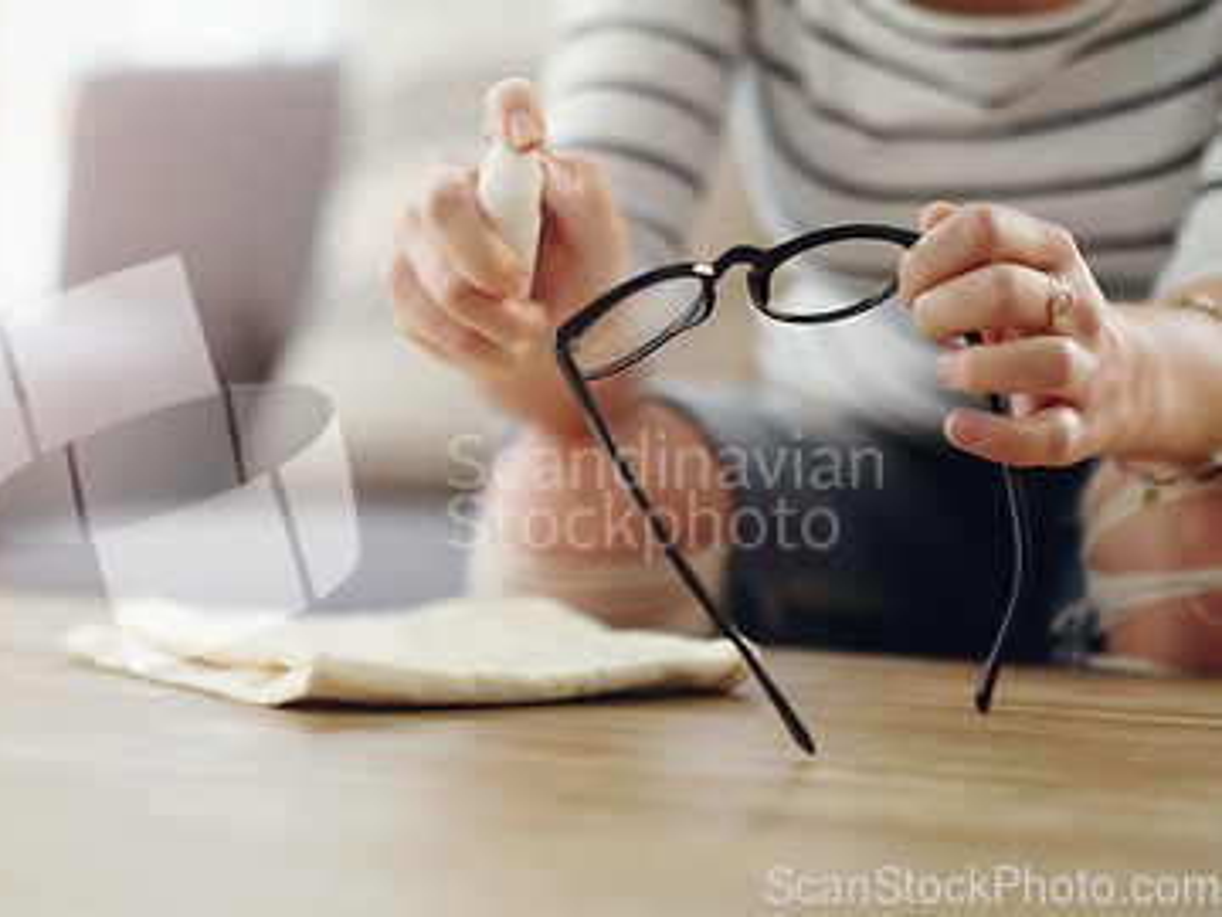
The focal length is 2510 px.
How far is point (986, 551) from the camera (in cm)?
103.4
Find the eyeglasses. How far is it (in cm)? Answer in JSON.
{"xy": [779, 300], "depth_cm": 72.7}
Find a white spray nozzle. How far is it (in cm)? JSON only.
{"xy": [514, 198], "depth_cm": 73.2}
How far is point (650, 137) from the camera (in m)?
1.00
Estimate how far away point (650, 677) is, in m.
0.74
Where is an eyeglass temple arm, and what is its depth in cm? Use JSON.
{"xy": [704, 592], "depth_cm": 69.1}
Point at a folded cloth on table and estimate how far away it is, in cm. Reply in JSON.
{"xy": [409, 653], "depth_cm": 77.4}
